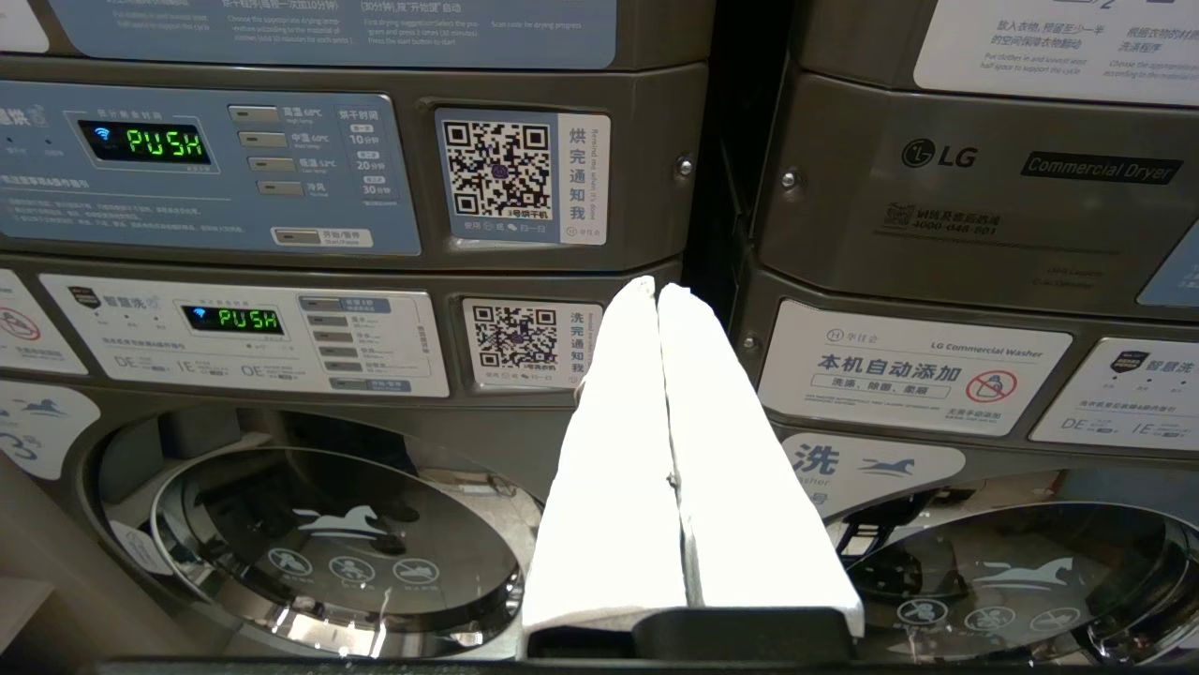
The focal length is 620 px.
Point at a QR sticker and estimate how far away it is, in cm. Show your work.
Location: (497, 151)
Endpoints: (447, 168), (552, 171)
Apparent size = √((552 − 447)² + (171 − 168)²) = 105 px
Actual size ≈ 6.2 cm
Depth = focal length × actual size ÷ apparent size = 620 × 6.2 ÷ 105 = 36.6 cm
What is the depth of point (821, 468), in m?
0.524
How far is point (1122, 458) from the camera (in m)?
0.478
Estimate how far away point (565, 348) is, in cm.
46.0
